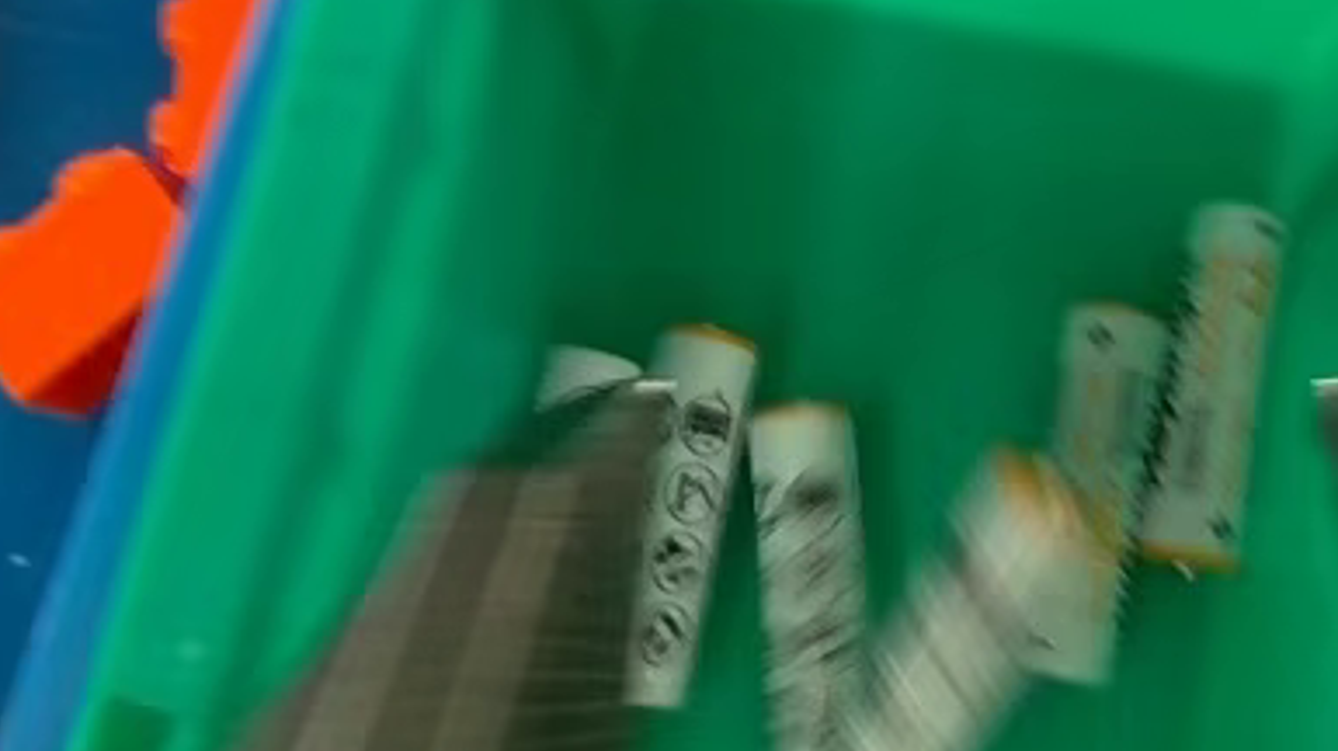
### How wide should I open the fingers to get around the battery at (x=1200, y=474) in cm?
1.3 cm

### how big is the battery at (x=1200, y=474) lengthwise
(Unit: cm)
5.1 cm

